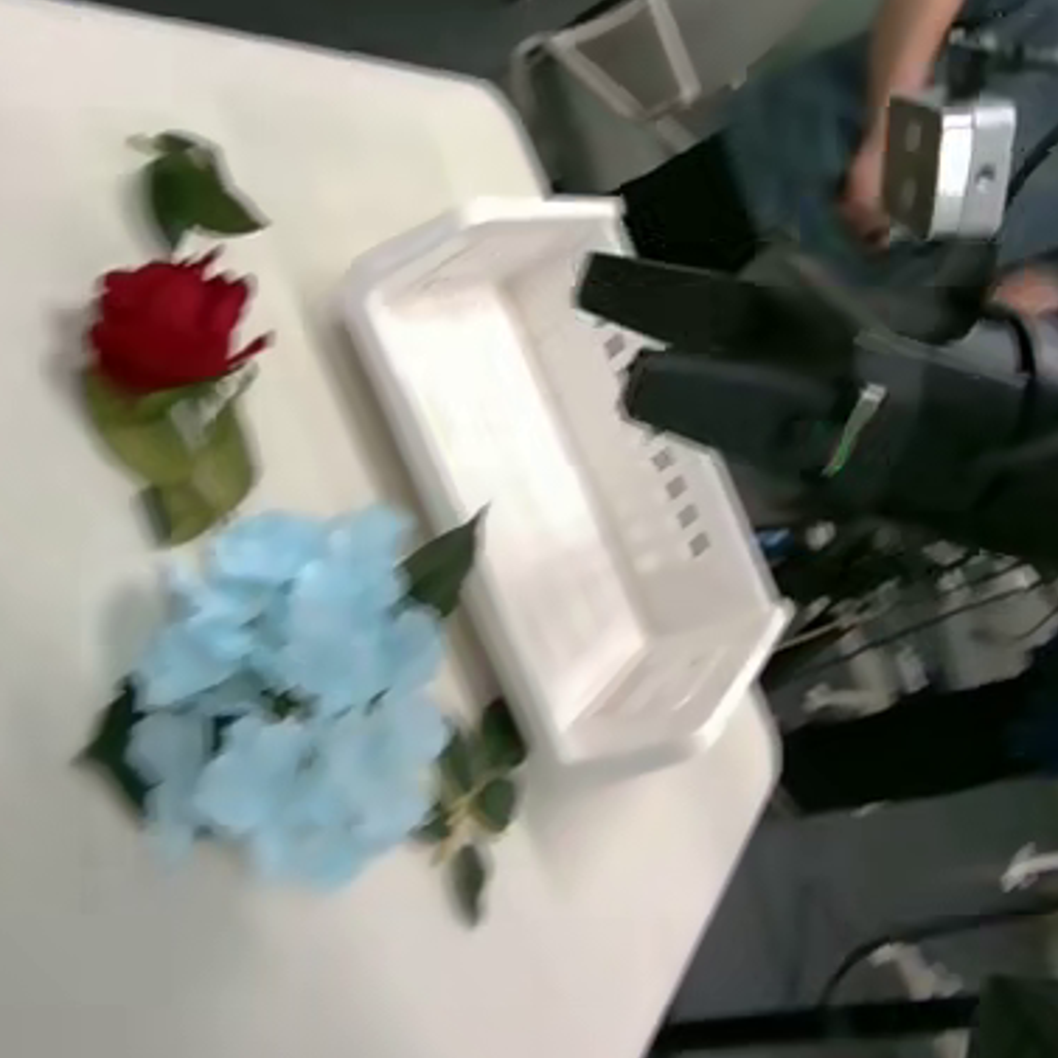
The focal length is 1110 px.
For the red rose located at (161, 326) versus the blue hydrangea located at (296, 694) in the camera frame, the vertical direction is up.
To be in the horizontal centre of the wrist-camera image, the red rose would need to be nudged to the right.
